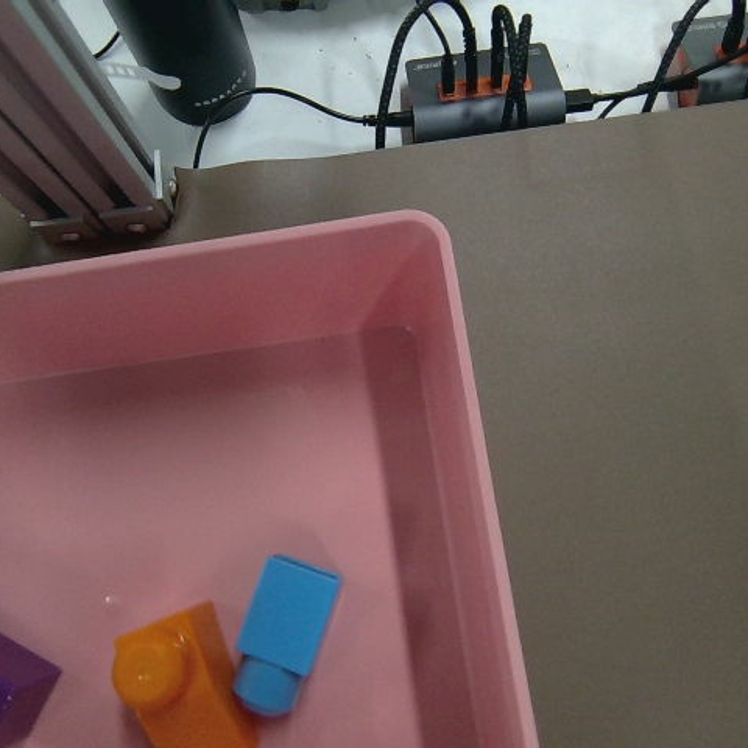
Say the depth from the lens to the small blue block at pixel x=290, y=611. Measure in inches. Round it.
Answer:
11 in.
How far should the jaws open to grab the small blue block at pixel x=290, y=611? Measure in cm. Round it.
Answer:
3 cm.
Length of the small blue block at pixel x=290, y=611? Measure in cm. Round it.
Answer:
6 cm.
